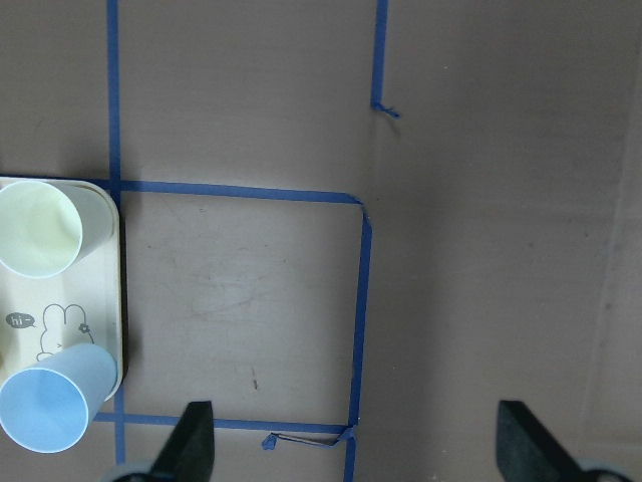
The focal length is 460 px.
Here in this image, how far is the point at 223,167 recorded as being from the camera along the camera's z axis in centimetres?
43.1

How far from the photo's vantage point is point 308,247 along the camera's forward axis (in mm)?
444

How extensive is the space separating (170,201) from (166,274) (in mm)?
71

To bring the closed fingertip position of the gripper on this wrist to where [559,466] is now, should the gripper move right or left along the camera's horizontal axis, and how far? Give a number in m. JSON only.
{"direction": "right", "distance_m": 0.044}

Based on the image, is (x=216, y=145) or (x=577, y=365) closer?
(x=216, y=145)

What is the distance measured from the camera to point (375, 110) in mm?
424

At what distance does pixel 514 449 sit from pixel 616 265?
39.5 centimetres

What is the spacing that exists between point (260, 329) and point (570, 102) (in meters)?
0.362

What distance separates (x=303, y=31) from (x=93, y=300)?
0.322 meters

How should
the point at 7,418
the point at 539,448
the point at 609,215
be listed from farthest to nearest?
the point at 609,215, the point at 7,418, the point at 539,448

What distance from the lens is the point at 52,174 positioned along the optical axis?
0.431 meters

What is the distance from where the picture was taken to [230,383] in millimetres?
467

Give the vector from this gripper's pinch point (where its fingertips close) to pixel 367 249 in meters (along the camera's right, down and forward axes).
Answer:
(0.029, -0.050, 0.285)

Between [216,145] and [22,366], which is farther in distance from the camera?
[22,366]

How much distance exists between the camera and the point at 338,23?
16.20 inches

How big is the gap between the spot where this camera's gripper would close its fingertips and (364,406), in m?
0.332

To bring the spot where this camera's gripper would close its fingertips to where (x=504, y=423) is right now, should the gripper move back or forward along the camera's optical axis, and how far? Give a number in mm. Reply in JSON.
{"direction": "back", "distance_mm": 20}

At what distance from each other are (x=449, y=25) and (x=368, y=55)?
0.077 metres

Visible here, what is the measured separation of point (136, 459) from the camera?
481 millimetres

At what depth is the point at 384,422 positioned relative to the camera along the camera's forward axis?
47.6 cm

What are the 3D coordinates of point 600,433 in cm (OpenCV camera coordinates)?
(28.8, 20.2, 48.3)

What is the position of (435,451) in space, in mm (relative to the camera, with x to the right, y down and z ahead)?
(115, 220, 483)

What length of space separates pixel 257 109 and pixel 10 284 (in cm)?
29.3

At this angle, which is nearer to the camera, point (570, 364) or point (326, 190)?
point (326, 190)

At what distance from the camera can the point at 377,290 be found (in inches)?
17.82

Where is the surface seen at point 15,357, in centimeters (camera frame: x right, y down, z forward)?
(-31.0, 11.8, 46.2)

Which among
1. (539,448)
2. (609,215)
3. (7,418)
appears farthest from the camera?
(609,215)
